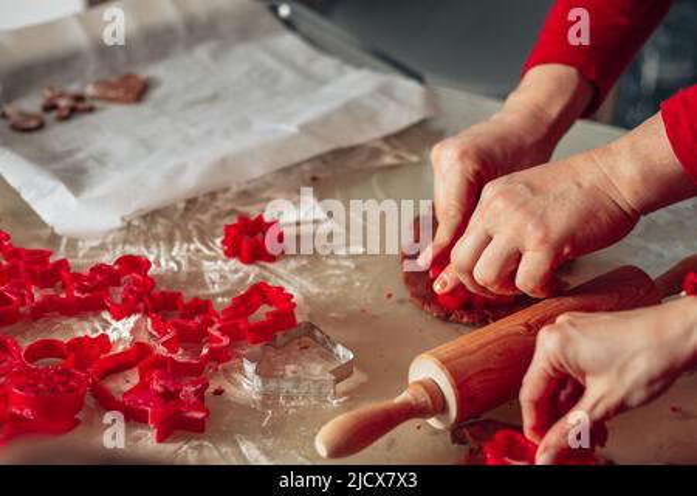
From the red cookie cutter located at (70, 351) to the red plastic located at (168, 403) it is 3.8 inches.
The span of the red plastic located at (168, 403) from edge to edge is 1.9 inches.
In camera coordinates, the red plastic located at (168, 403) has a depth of 36.9 inches.
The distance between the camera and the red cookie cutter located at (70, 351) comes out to 39.3 inches.
